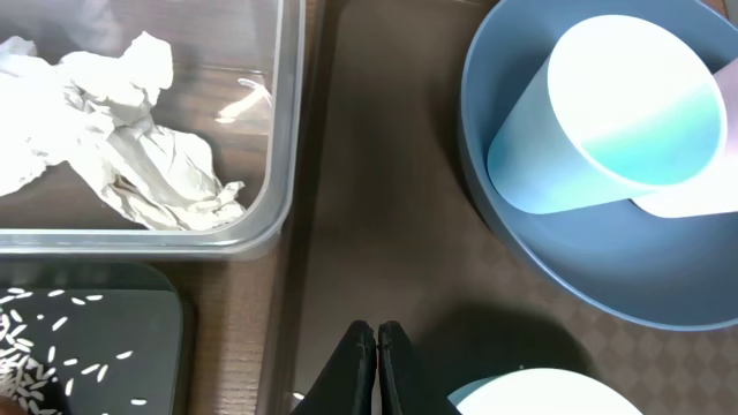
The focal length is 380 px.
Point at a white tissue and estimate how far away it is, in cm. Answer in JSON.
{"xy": [77, 103], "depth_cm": 15.1}
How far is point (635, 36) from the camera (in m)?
0.16
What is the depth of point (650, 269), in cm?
21.0
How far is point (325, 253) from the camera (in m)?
0.20
